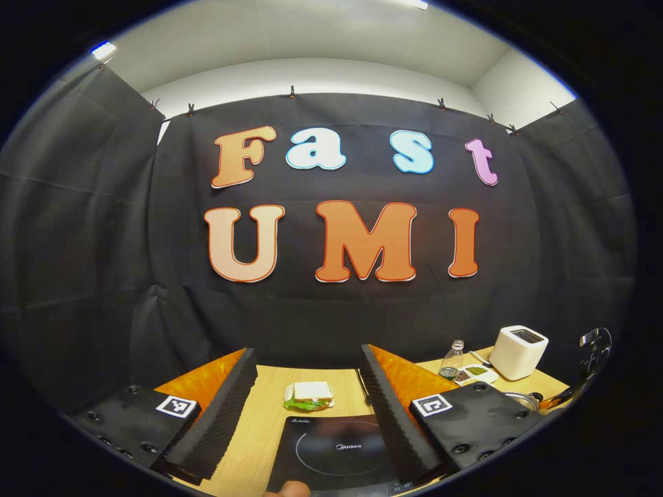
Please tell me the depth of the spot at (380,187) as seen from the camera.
approx. 77.0 centimetres

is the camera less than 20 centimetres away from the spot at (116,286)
no

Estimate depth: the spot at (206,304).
approx. 73.2 centimetres

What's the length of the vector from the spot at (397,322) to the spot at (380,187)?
approx. 56.0 centimetres

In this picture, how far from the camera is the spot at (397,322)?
approx. 73.9 centimetres

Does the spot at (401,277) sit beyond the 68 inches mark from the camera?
no

